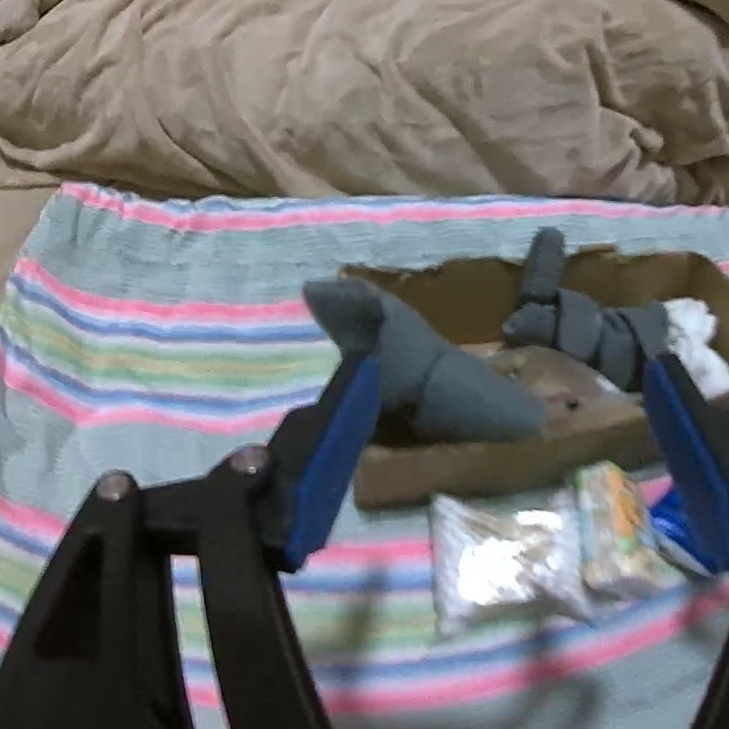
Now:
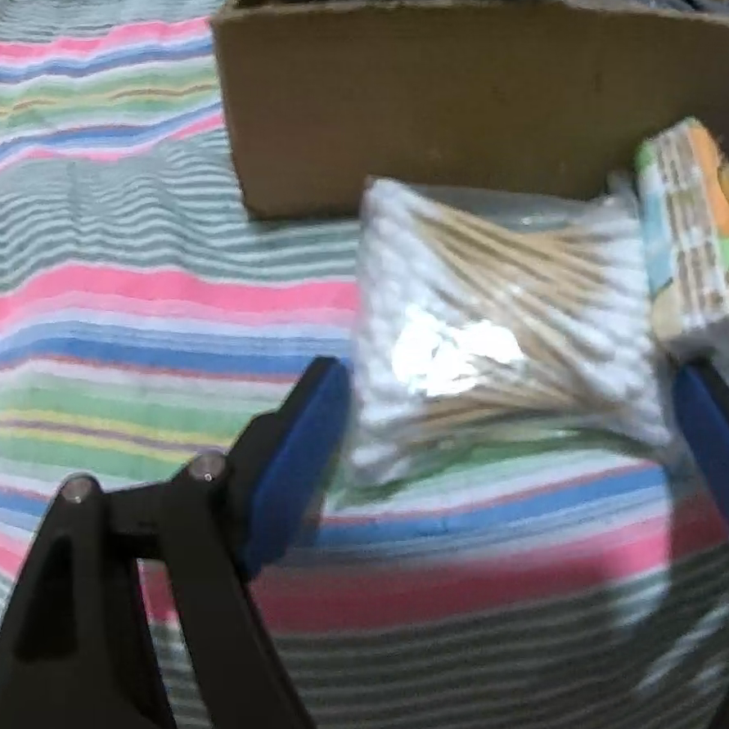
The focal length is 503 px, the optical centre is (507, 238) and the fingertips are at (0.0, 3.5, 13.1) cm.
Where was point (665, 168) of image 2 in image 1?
[592, 494]
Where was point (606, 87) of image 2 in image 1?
[561, 456]
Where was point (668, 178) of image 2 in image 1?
[594, 500]
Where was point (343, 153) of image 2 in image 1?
[419, 486]
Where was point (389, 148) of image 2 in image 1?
[444, 484]
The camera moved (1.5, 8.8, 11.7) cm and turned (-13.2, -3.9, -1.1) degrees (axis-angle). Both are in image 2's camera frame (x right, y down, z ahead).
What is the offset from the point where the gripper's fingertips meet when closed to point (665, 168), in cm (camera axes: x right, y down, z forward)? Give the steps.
Match in image 1: (592, 494)
Lens distortion: too large to triangulate
Depth ≈ 12.4 cm
Right of the camera ≈ 4.1 cm
Down from the camera ≈ -1.8 cm
Offset = (right, down, depth) − fingertips = (4.1, -1.8, 12.4) − (0.0, 3.5, 13.1) = (4.1, -5.3, -0.7) cm
Between the fingers? no
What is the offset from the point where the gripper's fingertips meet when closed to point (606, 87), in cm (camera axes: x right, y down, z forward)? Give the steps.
Match in image 1: (561, 456)
Lens distortion: too large to triangulate
Depth ≈ 12.1 cm
Right of the camera ≈ 2.5 cm
Down from the camera ≈ -3.8 cm
Offset = (right, down, depth) − fingertips = (2.5, -3.8, 12.1) − (0.0, 3.5, 13.1) = (2.5, -7.3, -1.0) cm
Between the fingers? no
